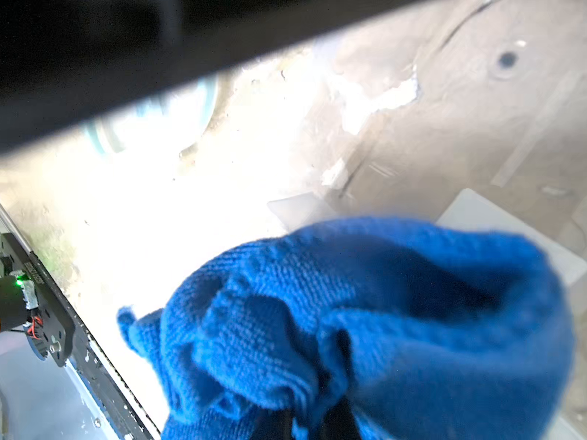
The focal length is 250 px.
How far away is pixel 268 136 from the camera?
13.5 cm

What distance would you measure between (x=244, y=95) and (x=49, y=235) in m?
0.327

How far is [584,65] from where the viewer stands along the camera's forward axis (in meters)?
0.075

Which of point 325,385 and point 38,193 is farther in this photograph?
point 38,193

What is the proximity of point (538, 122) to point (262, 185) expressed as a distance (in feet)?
0.387

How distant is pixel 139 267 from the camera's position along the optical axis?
0.710 feet

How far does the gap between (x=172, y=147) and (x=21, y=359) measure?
51.4 cm

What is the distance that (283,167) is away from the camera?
133 millimetres

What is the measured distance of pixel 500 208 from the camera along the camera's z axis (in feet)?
0.296

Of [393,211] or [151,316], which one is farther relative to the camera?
[393,211]

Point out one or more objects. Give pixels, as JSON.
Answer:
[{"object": "bunched blue cloth", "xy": [368, 304]}]

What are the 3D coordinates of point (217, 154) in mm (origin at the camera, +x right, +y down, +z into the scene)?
(-47, -38, 155)

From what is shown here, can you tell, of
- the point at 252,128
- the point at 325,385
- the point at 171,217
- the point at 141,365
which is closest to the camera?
the point at 325,385

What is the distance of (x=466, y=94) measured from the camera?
0.090 metres

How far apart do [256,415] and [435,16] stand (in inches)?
5.51

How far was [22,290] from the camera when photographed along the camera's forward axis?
1.045 ft

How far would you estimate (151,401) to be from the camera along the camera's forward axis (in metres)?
0.241

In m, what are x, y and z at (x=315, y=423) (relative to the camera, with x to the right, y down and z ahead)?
(0.005, 0.047, 0.061)
